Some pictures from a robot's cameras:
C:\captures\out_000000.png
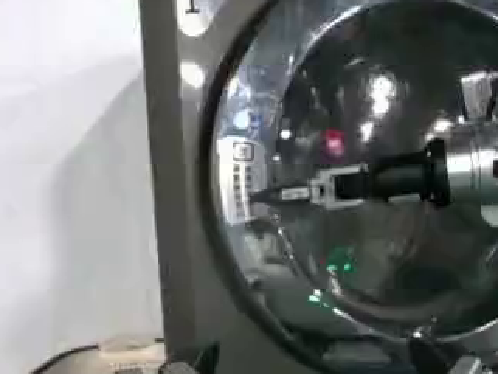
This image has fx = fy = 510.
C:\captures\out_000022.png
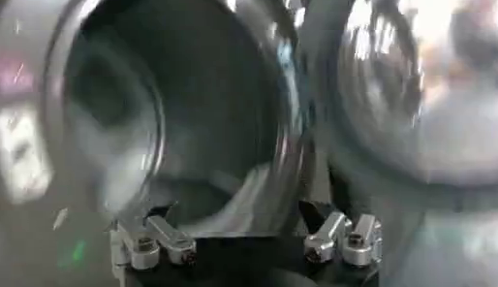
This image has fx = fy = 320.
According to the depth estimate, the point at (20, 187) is 12.0 inches from the camera.
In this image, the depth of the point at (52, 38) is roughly 12.5 inches.
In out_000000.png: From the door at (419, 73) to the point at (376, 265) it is 10.3 inches.
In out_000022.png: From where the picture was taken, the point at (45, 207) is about 12.6 inches away.
